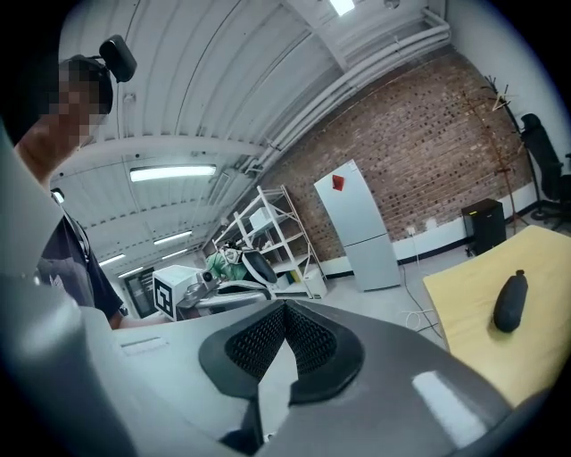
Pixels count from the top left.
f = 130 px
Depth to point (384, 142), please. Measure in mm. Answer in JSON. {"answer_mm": 1341}
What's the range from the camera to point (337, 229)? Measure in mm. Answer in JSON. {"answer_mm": 1505}
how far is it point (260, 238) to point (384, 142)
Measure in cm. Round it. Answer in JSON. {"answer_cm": 287}
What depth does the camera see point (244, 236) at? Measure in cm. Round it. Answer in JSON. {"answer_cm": 265}
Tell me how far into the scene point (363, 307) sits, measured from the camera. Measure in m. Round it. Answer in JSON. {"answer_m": 1.26}
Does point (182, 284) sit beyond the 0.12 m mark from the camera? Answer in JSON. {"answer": true}
